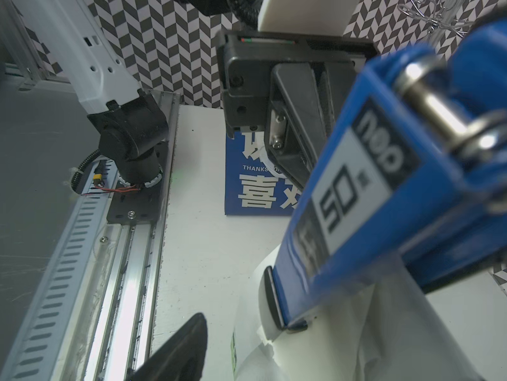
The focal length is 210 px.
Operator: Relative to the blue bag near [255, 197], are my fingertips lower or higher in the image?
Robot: Lower
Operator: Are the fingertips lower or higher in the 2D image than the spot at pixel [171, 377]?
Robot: Higher
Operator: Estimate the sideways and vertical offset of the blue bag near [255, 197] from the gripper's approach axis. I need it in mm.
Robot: Left by 55 millimeters, then down by 91 millimeters
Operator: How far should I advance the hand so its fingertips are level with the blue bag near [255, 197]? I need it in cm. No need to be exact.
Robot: 29 centimeters
